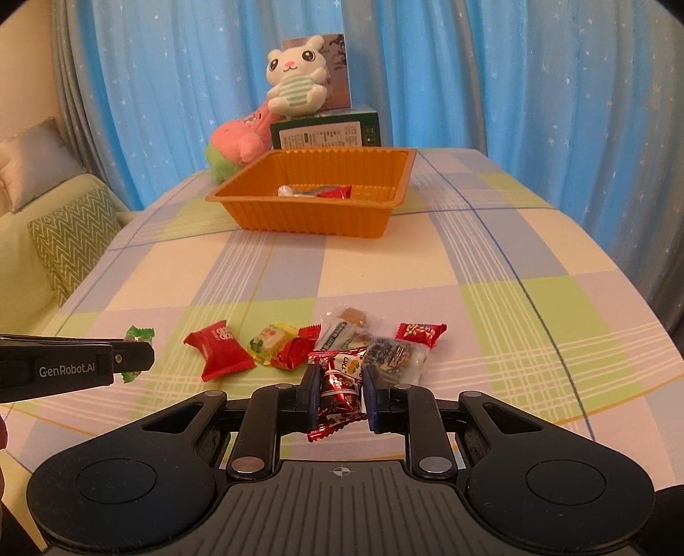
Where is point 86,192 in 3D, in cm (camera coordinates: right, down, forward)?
(-110.5, -44.7, 99.6)

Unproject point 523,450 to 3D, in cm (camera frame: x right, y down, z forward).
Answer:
(4.0, 3.4, 5.6)

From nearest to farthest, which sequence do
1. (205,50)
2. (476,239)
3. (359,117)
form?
(476,239)
(359,117)
(205,50)

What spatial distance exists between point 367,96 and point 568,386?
788mm

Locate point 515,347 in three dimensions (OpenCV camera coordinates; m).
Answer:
(0.149, 0.044, 0.245)

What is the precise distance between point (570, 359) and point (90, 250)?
1417mm

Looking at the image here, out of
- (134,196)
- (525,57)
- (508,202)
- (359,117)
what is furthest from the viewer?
(134,196)

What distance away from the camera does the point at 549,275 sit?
311 millimetres

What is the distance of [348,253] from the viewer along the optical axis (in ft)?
1.26

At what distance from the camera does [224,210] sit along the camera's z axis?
1.740 ft

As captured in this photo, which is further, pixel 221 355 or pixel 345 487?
pixel 221 355

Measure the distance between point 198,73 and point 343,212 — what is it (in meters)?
0.90

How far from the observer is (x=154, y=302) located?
34.6 cm

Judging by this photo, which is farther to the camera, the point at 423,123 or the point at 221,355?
the point at 423,123

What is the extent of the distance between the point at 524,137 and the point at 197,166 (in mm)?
1143

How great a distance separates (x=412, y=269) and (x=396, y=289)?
0.04 meters

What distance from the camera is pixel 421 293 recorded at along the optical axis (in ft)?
1.03

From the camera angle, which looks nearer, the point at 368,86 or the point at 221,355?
the point at 221,355

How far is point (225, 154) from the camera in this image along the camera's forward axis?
1.981 feet

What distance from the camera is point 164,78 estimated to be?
845 mm

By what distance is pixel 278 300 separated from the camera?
1.073 feet

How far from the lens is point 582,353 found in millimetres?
223

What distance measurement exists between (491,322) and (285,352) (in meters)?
0.18
